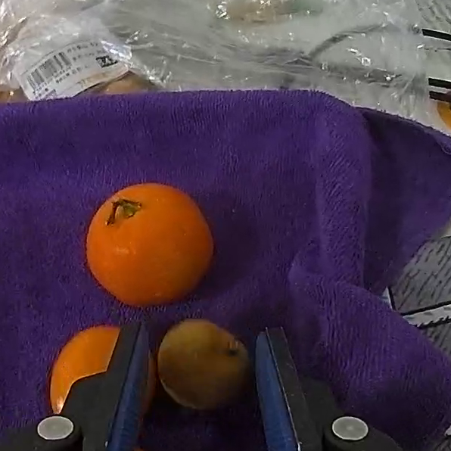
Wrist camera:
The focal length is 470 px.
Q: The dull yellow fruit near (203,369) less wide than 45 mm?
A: yes
